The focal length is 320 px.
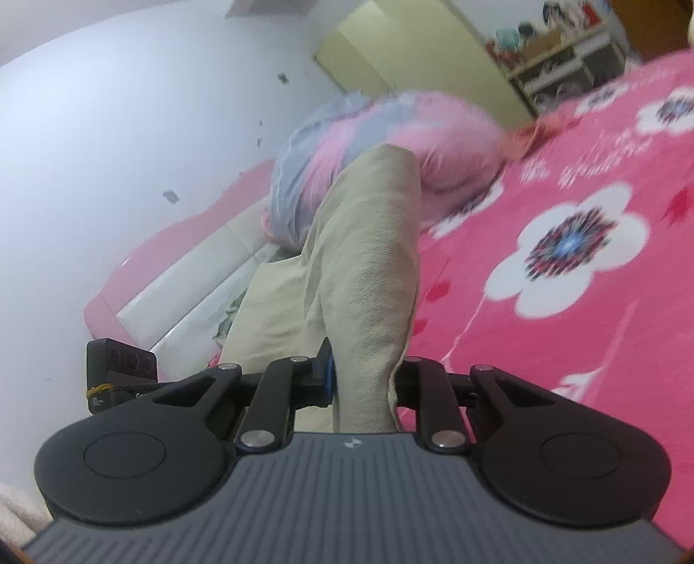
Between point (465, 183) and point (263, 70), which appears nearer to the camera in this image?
point (465, 183)

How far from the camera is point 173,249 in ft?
4.14

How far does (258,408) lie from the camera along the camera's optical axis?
0.07 metres

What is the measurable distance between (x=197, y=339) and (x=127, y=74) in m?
1.62

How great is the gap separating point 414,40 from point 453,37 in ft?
0.93

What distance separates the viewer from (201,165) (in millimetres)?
1513

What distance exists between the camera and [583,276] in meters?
0.31

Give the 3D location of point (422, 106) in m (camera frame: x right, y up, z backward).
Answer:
(0.243, 0.562, -1.011)

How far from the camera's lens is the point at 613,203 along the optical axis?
0.35 metres

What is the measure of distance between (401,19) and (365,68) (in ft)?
1.59

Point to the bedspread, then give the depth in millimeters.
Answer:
[564,260], 355 millimeters

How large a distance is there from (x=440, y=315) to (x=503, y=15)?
93.83 inches

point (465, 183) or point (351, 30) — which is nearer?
point (465, 183)

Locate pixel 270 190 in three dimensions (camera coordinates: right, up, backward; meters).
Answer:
(-0.305, 0.290, -1.159)

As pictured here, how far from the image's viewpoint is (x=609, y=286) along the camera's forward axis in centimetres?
26.2

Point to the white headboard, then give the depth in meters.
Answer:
(182, 304), 1.191 meters

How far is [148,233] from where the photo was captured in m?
1.26

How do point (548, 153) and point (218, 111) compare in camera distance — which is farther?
point (218, 111)

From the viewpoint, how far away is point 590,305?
0.27 metres

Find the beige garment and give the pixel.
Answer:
(369, 260)
